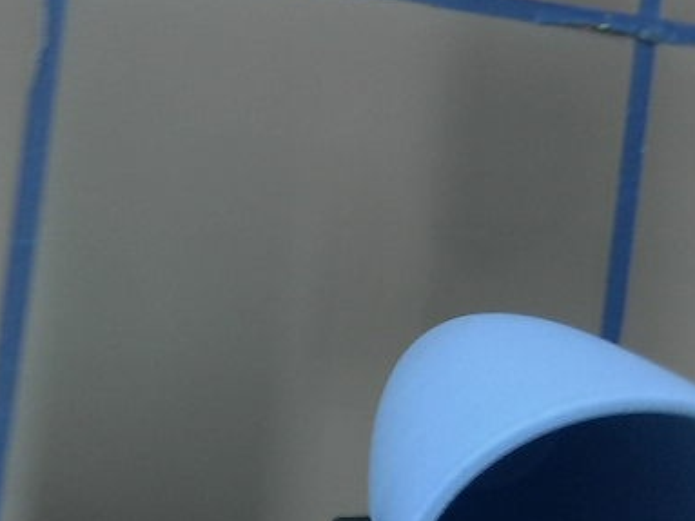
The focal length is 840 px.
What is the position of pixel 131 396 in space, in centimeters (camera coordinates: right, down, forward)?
(-8.4, 5.3, 32.3)

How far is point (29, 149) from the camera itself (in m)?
0.317

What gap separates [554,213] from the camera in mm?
358

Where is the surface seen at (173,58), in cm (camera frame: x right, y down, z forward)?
(-6.8, -7.9, 32.8)

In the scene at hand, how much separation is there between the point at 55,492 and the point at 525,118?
0.241 meters

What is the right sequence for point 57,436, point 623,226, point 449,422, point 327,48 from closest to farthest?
point 449,422 < point 57,436 < point 327,48 < point 623,226

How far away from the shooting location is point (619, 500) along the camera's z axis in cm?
20.9

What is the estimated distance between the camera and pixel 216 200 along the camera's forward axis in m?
0.331

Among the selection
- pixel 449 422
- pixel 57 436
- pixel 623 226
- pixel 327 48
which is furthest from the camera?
pixel 623 226

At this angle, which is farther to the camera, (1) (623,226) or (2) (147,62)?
(1) (623,226)

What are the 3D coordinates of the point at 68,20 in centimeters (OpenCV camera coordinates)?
(-10.7, -9.2, 32.1)

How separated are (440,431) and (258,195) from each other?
0.192 meters

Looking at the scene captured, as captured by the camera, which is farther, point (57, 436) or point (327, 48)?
point (327, 48)

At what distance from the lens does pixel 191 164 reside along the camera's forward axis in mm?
329

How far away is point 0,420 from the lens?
12.35 inches

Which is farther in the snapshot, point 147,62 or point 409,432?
point 147,62

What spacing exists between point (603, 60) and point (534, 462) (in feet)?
0.631

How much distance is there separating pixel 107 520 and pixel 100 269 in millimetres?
97

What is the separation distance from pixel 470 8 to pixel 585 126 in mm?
69

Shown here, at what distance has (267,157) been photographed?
13.19 inches

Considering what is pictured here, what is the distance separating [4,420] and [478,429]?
229 millimetres

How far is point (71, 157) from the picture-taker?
320mm

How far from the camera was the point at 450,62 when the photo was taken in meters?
0.350
